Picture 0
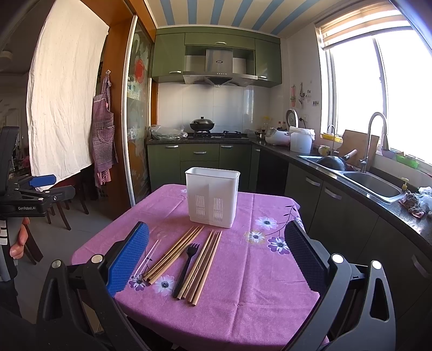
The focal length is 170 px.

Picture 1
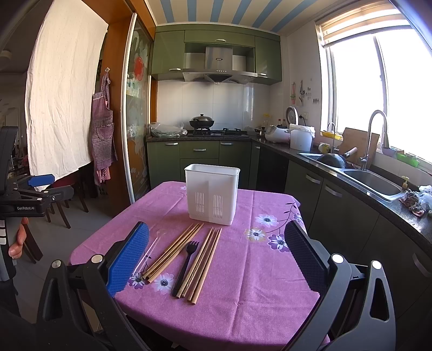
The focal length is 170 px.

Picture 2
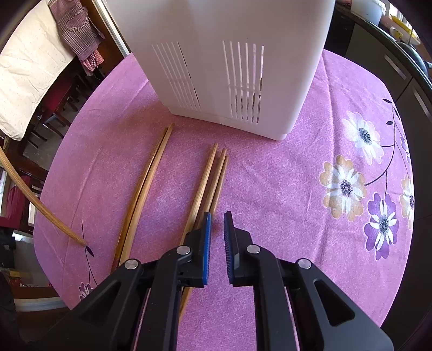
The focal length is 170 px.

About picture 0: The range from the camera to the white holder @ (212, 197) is 44.8 cm.
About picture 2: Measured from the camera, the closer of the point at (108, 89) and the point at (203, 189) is the point at (203, 189).
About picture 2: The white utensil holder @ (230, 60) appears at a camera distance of 8.1 cm.
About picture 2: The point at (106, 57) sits 80.0 cm from the camera.
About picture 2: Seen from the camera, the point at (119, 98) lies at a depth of 21.5 cm.
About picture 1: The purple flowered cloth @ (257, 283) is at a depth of 27.6 cm.
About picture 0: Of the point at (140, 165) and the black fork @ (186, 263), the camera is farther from the point at (140, 165).
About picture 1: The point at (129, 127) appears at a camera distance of 138.4 cm.
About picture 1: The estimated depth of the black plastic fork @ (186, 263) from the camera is 32.7 cm.
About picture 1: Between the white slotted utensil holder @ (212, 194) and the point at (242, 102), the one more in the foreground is the white slotted utensil holder @ (212, 194).
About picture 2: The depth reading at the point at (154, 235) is 13.8 cm.
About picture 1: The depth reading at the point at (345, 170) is 76.0 cm.
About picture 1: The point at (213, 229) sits 44.9 cm from the camera.
